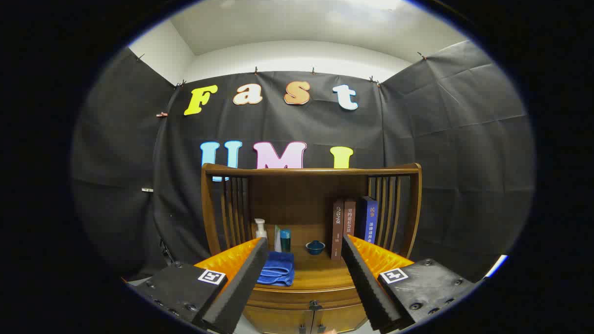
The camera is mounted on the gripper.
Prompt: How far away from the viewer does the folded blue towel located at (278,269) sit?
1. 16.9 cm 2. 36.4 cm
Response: 2

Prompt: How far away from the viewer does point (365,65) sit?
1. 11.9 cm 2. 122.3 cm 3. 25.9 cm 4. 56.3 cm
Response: 2

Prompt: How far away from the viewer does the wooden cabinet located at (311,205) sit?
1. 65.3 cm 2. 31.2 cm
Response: 1

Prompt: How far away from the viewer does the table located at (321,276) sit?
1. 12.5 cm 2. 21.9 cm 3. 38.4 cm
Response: 3

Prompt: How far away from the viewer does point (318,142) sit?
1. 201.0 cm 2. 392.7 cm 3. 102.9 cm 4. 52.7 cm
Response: 3

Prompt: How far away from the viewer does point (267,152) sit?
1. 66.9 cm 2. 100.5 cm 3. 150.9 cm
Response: 2

